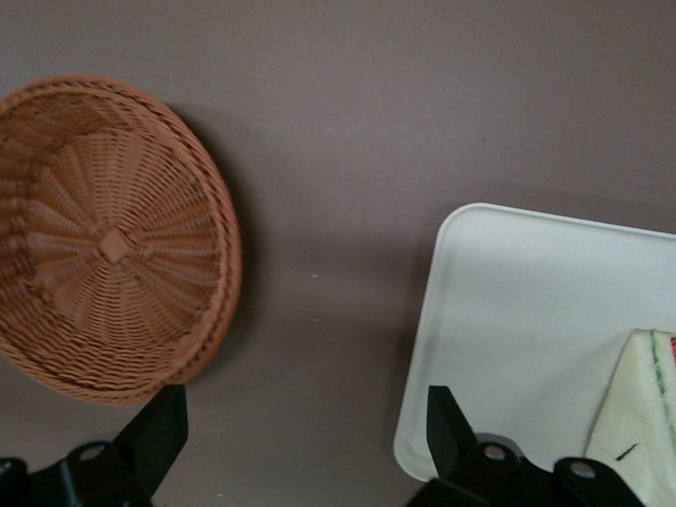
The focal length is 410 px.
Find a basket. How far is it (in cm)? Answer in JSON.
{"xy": [120, 248], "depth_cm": 39.5}
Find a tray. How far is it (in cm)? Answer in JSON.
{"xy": [539, 296], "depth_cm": 34.7}
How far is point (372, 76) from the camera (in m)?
0.34
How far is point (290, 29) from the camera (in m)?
0.35
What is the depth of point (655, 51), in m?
0.30
